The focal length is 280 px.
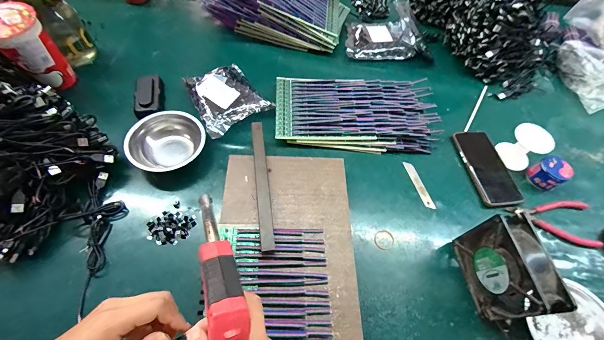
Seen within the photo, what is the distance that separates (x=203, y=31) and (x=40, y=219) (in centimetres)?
53.5

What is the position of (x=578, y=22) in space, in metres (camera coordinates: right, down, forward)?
(0.762, -0.406, 0.768)

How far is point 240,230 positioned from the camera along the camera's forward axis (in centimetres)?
41.4

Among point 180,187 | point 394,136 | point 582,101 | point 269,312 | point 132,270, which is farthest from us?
point 582,101

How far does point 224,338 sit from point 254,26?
673 millimetres

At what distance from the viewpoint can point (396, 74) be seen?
0.70 metres

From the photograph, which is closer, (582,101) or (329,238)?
(329,238)

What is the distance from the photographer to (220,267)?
0.23 meters

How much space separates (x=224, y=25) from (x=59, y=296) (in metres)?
0.65

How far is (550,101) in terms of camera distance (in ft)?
2.18

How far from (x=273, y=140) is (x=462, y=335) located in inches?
16.80

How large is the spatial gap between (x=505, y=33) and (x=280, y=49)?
1.648 ft

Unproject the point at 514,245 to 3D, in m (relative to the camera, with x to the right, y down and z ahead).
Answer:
(0.270, 0.096, 0.352)

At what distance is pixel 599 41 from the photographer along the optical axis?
0.72 m

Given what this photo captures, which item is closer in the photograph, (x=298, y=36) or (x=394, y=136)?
(x=394, y=136)

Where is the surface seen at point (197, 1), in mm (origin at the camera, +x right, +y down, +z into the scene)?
(-268, -433, 715)

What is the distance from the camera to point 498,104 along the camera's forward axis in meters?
0.64

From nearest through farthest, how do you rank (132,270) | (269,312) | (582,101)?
(269,312) < (132,270) < (582,101)

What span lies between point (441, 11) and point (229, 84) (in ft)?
1.98

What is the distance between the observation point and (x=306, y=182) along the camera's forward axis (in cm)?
47.2

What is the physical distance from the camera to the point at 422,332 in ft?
1.29

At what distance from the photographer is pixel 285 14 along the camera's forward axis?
0.64 metres

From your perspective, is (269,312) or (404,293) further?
(404,293)
